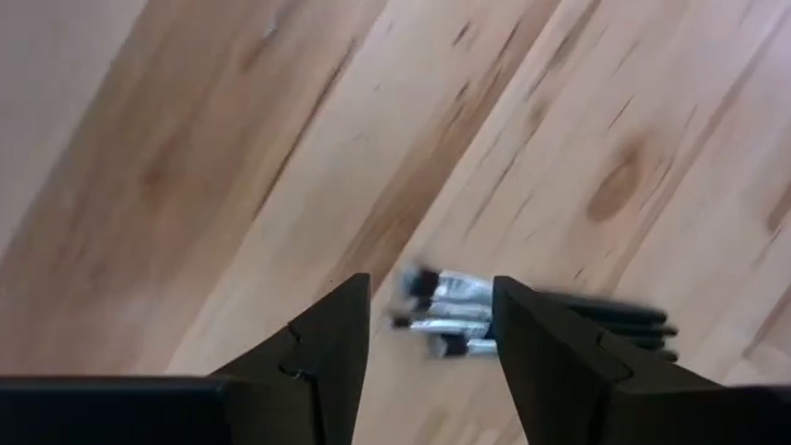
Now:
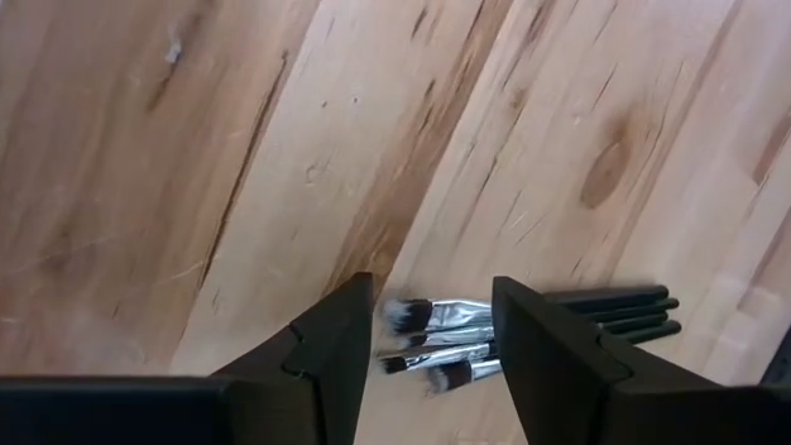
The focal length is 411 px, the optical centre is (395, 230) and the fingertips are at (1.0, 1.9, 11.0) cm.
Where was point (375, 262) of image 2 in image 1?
[397, 229]
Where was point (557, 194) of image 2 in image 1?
[567, 201]
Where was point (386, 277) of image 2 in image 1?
[404, 244]
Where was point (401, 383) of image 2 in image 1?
[405, 343]
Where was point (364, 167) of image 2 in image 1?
[399, 145]
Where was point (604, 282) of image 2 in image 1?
[605, 294]
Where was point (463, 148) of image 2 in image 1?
[485, 145]
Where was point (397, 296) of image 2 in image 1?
[412, 261]
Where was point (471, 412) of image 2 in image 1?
[465, 391]
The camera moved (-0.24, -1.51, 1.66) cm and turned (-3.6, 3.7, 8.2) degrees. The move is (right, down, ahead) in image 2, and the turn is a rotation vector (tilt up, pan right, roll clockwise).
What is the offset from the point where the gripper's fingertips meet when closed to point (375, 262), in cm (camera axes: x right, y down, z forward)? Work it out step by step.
Match in image 1: (397, 229)
Lens distortion: small
Corrected for the turn = (397, 229) rotated by (3.6, -3.7, -8.2) degrees = (368, 205)
Disparity in y = 205 - 262 = -57 px
Pixels from centre = 205 - 230 = -25 px
Depth = (focal length * move down - pixels from centre * move ahead) / disparity = (411 * (-1.51) - (-25) * 1.66) / (-57) = (-620.61 - (-41.5)) / (-57) = -579.11 / (-57) = 10.2 cm
Right of the camera = (x - centre x) * depth / focal length = (375 - 395) * 10.2 / 411 = -0.5 cm
Down from the camera = (y - centre y) * depth / focal length = (262 - 230) * 10.2 / 411 = 0.8 cm
From the fingertips = (right, down, depth) - fingertips = (-0.5, 0.8, 10.2) - (1.0, 1.9, 11.0) = (-1.5, -1.1, -0.8) cm
Is that point where the fingertips would close? maybe
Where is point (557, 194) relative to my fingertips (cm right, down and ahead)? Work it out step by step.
Match in image 1: (567, 201)
Lens distortion: small
Corrected for the turn = (567, 201) rotated by (3.6, -3.7, -8.2) degrees = (530, 154)
Disparity in y = 154 - 194 = -40 px
Pixels from centre = 154 - 230 = -76 px
Depth = (focal length * move down - pixels from centre * move ahead) / disparity = (411 * (-1.51) - (-76) * 1.66) / (-40) = (-620.61 - (-126.16)) / (-40) = -494.45 / (-40) = 12.4 cm
Right of the camera = (x - centre x) * depth / focal length = (557 - 395) * 12.4 / 411 = 4.9 cm
Down from the camera = (y - centre y) * depth / focal length = (194 - 230) * 12.4 / 411 = -1.1 cm
From the fingertips = (right, down, depth) - fingertips = (4.9, -1.1, 12.4) - (1.0, 1.9, 11.0) = (3.9, -3.0, 1.4) cm
Is that point where the fingertips would close? no
